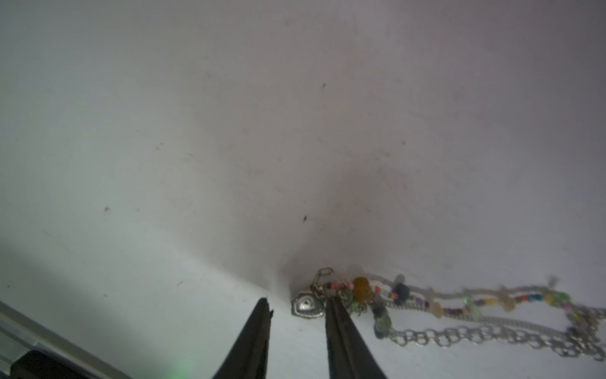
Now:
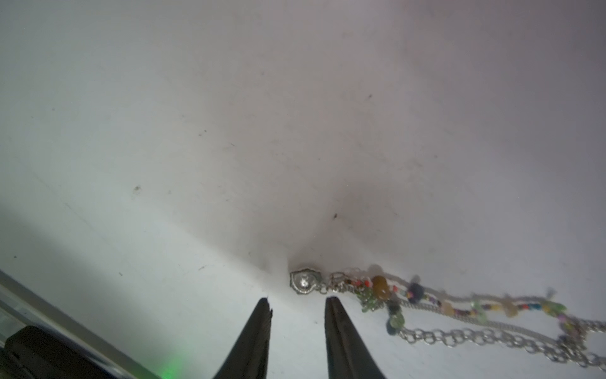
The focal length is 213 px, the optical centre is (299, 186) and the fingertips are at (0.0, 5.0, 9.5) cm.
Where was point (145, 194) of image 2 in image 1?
[114, 214]
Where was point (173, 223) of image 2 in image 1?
[145, 241]
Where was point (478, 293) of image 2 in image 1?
[470, 288]
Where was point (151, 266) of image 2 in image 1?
[132, 284]
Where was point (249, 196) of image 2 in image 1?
[215, 207]
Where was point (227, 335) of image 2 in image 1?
[216, 348]
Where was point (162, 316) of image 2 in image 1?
[151, 333]
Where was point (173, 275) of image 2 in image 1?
[154, 293]
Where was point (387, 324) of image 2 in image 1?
[374, 328]
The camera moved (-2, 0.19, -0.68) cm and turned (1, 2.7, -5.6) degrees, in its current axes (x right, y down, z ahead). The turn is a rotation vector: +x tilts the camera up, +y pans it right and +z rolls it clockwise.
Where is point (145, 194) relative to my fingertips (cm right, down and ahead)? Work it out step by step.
Same point in image 1: (114, 214)
Lens distortion: small
Without the rotation = (114, 214) rotated by (-1, -2.7, 5.6) degrees = (93, 200)
Disparity in x = 93 − 145 = -52 px
Pixels from centre = 93 − 299 = -206 px
Depth = (focal length × move right − pixels from centre × move ahead) ÷ disparity = (213 × (-2) − (-206) × (-0.68)) ÷ (-52) = (-426 − 140.08) ÷ (-52) = -566.08 ÷ (-52) = 10.9 cm
Right of the camera = (x − centre x) × depth ÷ focal length = (145 − 299) × 10.9 ÷ 213 = -7.9 cm
Down from the camera = (y − centre y) × depth ÷ focal length = (194 − 186) × 10.9 ÷ 213 = 0.4 cm
From the fingertips = (right, down, depth) − fingertips = (-7.9, 0.4, 10.9) − (0.0, 5.0, 9.5) = (-7.9, -4.6, 1.4) cm
Between the fingers? no
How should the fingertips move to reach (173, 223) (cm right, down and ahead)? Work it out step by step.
Same point in image 1: (145, 241)
Lens distortion: small
Without the rotation = (145, 241) rotated by (-1, -2.7, 5.6) degrees = (123, 231)
Disparity in x = 123 − 173 = -50 px
Pixels from centre = 123 − 299 = -176 px
Depth = (focal length × move right − pixels from centre × move ahead) ÷ disparity = (213 × (-2) − (-176) × (-0.68)) ÷ (-50) = (-426 − 119.68) ÷ (-50) = -545.68 ÷ (-50) = 10.9 cm
Right of the camera = (x − centre x) × depth ÷ focal length = (173 − 299) × 10.9 ÷ 213 = -6.4 cm
Down from the camera = (y − centre y) × depth ÷ focal length = (223 − 186) × 10.9 ÷ 213 = 1.9 cm
From the fingertips = (right, down, depth) − fingertips = (-6.4, 1.9, 10.9) − (0.0, 5.0, 9.5) = (-6.4, -3.1, 1.4) cm
Between the fingers? no
